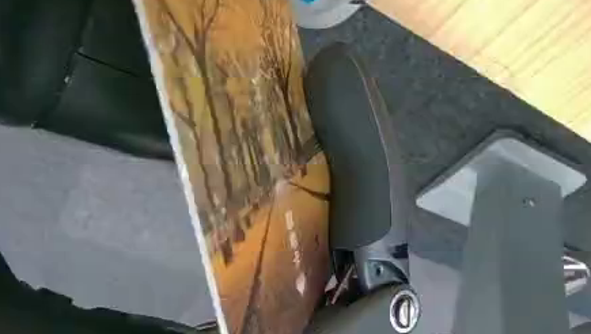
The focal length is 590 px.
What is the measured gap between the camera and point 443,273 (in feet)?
6.058

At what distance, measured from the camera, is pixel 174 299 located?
219.9 centimetres

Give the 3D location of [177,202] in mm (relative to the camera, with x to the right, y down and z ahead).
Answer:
(-330, 105, 1702)

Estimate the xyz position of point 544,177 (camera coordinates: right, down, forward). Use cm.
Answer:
(61.3, 2.4, 139.8)

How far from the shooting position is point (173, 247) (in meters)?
1.903

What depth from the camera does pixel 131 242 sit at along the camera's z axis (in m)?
1.882

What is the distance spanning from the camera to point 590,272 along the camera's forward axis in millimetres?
1752

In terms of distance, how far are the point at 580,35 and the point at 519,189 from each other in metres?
1.244

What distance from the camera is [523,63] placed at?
18.2 cm

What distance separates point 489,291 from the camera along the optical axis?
3.813ft

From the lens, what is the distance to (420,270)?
1848 millimetres

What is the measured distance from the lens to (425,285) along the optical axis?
1.920 metres

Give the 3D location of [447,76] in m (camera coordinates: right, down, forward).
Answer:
(0.314, -0.184, 1.199)
